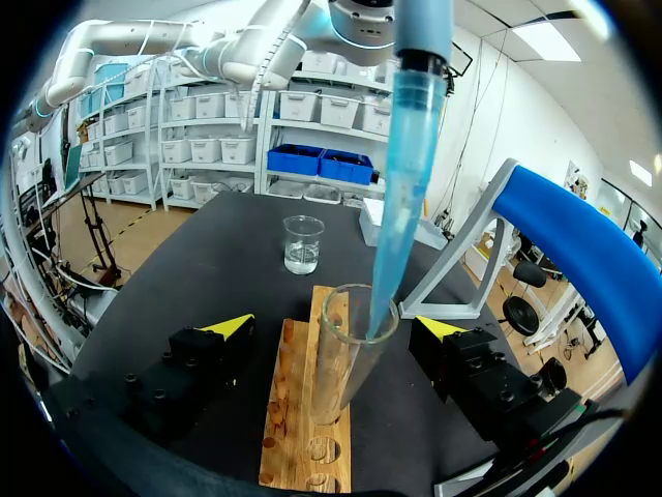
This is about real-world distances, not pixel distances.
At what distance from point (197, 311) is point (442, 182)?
257.1 cm

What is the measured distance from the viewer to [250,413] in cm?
16.3

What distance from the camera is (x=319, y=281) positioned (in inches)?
14.38

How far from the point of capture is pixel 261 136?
153.8 centimetres

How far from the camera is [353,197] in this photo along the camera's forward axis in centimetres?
221.7

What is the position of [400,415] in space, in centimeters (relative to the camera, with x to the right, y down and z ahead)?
(7.5, 19.9, 18.3)

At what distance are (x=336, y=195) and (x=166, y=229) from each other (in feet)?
5.59

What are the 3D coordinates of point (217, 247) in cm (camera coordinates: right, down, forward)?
(-23.1, 1.2, 38.5)

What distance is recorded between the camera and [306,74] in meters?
1.27

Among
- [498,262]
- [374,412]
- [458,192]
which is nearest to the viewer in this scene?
[374,412]

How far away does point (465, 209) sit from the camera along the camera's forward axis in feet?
7.97

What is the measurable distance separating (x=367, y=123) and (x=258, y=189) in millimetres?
1065

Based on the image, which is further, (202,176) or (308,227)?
(202,176)

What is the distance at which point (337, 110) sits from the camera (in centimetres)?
137.1

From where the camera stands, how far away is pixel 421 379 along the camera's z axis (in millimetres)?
226

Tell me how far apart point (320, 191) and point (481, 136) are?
6.614 ft

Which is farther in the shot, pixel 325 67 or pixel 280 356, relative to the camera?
pixel 325 67

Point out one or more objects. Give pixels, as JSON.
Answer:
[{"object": "wooden rack", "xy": [301, 415]}, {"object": "clear test tube", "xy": [343, 357]}]
